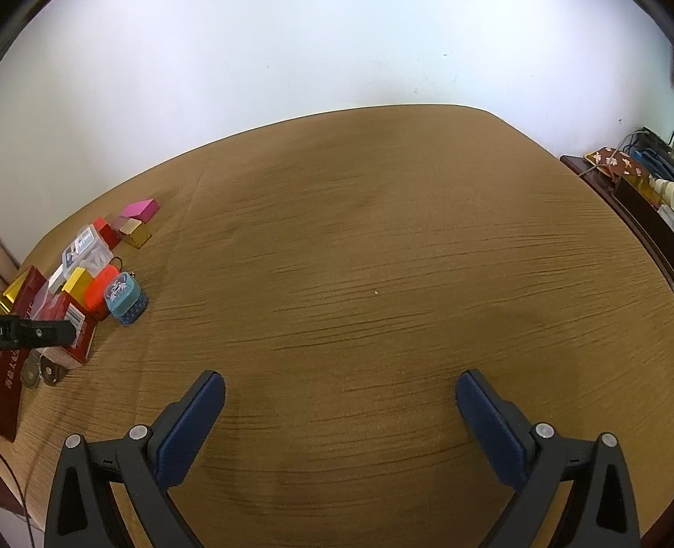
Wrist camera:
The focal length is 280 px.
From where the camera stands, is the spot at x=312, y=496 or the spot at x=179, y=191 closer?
That's the spot at x=312, y=496.

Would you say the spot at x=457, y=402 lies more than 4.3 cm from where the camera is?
Yes.

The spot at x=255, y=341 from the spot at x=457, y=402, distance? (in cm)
10.4 cm

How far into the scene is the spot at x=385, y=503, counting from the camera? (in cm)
The depth is 7.6 cm.

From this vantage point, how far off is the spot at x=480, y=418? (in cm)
The camera is 7.7 cm from the spot at x=480, y=418.

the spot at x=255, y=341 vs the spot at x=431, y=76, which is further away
The spot at x=431, y=76, it's more distant.

